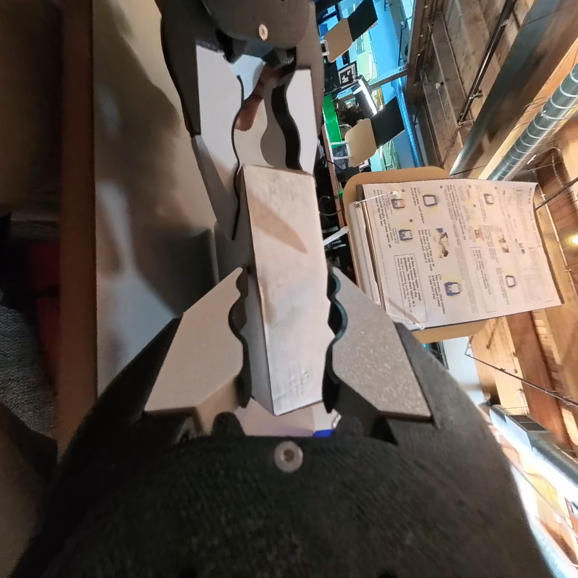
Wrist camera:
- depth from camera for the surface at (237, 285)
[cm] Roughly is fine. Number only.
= 11
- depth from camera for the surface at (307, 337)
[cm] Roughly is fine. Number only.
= 16
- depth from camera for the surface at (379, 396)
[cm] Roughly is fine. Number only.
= 7
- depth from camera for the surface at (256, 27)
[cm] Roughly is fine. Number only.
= 13
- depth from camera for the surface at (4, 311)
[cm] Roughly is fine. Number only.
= 60
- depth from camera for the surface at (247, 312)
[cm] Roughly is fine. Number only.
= 16
